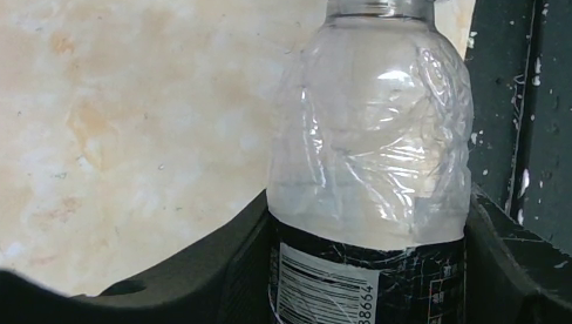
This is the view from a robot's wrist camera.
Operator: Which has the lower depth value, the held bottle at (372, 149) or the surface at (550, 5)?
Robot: The held bottle at (372, 149) is nearer the lens.
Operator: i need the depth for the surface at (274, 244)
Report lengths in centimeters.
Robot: Somewhere near 11.4 cm.
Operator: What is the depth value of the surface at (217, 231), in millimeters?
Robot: Around 108 mm.
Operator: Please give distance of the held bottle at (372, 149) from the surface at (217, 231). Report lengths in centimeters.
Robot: 3.6 cm
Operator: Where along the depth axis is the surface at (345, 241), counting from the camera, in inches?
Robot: 4.0 in, roughly.
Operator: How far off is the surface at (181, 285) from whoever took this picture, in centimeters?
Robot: It's 7.9 cm away.
